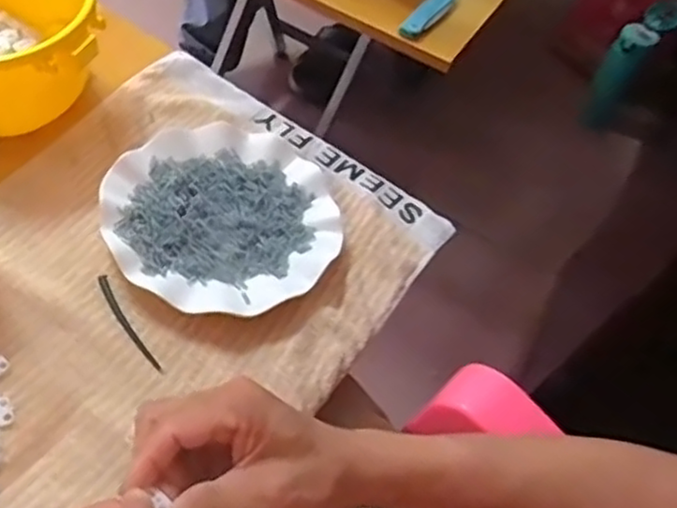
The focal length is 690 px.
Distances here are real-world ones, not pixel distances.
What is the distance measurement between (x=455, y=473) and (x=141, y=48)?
48.8 cm

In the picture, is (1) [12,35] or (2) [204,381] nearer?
(2) [204,381]

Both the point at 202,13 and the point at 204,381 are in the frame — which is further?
the point at 202,13

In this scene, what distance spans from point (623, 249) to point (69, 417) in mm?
1336

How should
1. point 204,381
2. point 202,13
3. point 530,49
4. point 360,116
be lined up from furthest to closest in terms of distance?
1. point 530,49
2. point 360,116
3. point 202,13
4. point 204,381

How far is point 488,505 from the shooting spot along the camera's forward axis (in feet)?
1.392

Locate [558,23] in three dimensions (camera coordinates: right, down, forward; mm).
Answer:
(513, -561, 1780)

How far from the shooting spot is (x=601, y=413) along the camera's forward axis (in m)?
0.954

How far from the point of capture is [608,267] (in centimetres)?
154.9

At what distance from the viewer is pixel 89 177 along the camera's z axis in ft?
1.826

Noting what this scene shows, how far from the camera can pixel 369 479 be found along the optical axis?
37.9cm

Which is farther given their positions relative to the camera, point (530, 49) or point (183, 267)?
point (530, 49)

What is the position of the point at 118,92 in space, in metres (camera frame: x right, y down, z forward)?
(-0.206, -0.152, 0.612)

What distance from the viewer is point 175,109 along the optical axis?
610 mm

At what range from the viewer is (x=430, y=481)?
40.3cm

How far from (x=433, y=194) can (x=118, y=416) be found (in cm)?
121.5

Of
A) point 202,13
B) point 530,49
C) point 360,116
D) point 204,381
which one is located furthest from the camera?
point 530,49

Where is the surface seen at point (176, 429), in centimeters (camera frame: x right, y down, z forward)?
(-8.5, 9.0, 35.0)

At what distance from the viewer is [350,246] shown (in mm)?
574

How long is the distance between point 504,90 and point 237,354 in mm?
1237

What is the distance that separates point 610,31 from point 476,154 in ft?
1.761

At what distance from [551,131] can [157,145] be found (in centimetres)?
115.8

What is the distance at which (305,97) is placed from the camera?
1.560 metres
